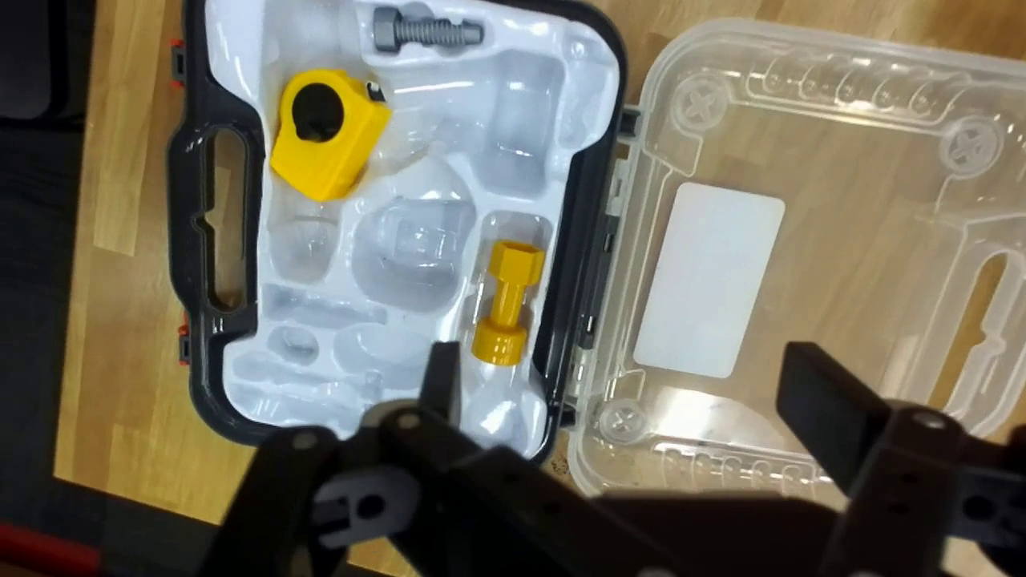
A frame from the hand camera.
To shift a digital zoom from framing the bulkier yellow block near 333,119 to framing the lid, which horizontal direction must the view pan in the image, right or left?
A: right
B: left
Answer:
A
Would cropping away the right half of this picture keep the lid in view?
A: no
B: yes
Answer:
A
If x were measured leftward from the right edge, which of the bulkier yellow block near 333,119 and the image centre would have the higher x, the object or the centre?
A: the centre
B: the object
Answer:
B
